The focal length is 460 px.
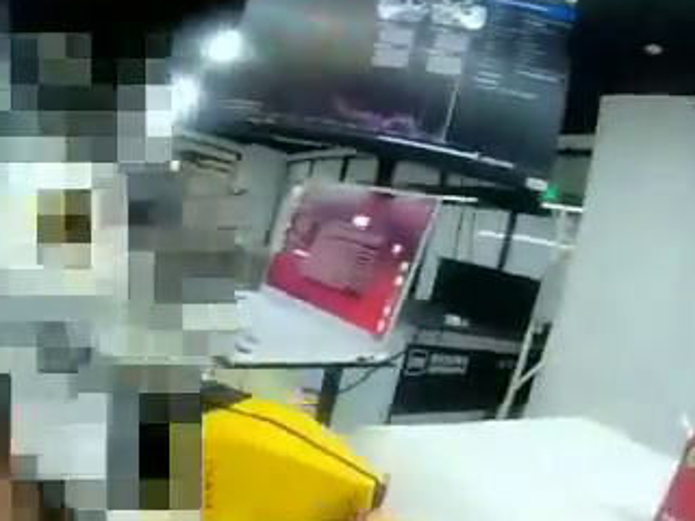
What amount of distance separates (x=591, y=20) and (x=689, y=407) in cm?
228.0

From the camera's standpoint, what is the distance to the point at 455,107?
2.152ft

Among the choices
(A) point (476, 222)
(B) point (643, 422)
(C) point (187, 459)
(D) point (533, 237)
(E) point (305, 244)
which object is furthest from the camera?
(A) point (476, 222)

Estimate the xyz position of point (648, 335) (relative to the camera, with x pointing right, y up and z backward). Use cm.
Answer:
(171.2, -39.1, -219.2)

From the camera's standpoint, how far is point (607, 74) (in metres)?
2.456

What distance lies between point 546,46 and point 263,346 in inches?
23.65

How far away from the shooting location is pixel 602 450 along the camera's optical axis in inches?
32.73

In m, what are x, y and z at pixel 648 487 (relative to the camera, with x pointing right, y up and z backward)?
(0.564, -0.411, -0.646)

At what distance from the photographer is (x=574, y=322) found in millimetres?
2582

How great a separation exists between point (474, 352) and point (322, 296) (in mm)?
2012

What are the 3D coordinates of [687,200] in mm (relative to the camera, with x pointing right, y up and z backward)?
(1953, 397, -2121)

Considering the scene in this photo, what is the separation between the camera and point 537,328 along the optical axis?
2.567m

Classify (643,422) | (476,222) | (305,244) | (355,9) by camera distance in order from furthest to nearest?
(476,222), (643,422), (305,244), (355,9)

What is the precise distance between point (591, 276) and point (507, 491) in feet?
7.791

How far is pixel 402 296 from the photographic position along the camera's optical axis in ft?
2.145

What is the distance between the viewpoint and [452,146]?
658mm

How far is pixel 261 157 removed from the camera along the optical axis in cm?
545.7

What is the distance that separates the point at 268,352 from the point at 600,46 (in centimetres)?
271.0

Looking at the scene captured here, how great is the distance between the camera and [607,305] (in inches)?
95.53

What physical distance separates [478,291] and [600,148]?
1.487m

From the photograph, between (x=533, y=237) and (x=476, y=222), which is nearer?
(x=533, y=237)

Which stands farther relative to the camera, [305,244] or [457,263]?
[457,263]

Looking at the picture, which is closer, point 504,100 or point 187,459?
point 187,459
